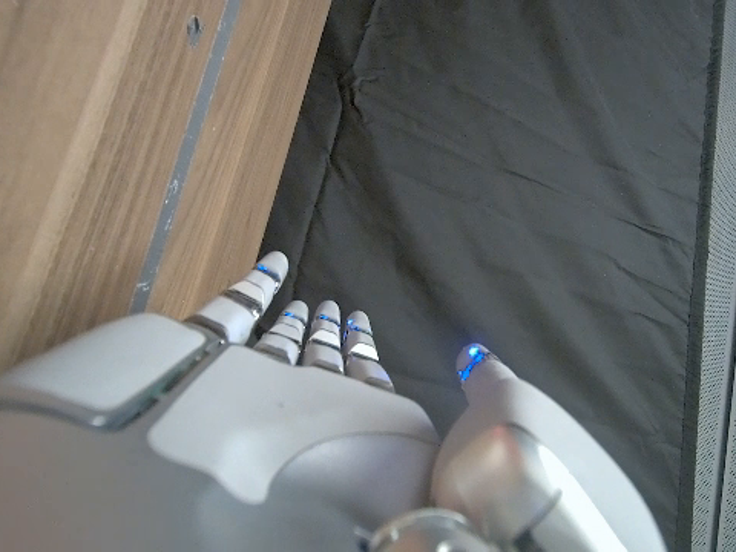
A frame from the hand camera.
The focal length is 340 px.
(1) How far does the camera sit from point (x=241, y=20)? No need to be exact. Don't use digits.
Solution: twenty-seven centimetres
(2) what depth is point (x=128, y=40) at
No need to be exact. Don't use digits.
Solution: sixteen centimetres
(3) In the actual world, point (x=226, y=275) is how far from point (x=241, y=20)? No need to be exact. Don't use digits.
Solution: twenty-two centimetres
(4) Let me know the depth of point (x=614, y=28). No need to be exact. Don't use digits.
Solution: seventy centimetres
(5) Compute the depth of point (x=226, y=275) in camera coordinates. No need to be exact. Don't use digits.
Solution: thirty-eight centimetres
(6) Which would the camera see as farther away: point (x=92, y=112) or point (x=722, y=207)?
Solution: point (x=722, y=207)
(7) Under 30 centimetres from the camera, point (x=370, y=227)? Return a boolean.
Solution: false
